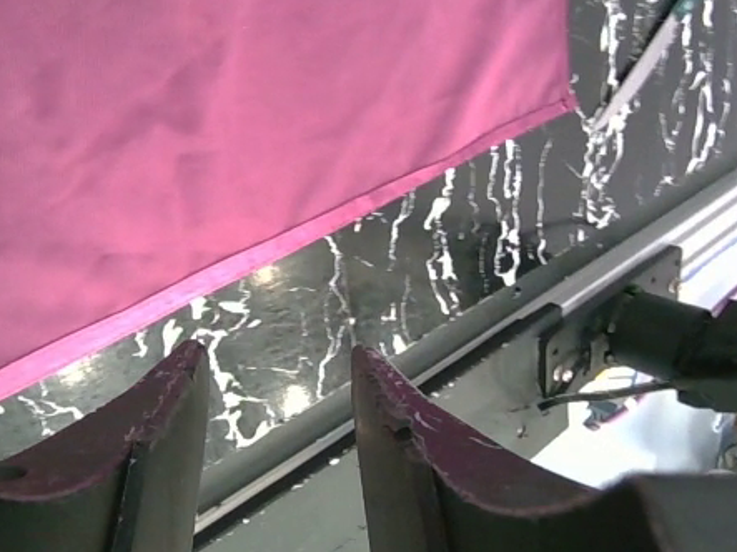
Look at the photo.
Question: I need to line up with the cloth at (62,98). How far sideways? [mm]
Answer: 84 left

Question: How far does the hand have to reach forward to get level with the cloth at (62,98)? [mm] Leave out the unit.
Answer: 122

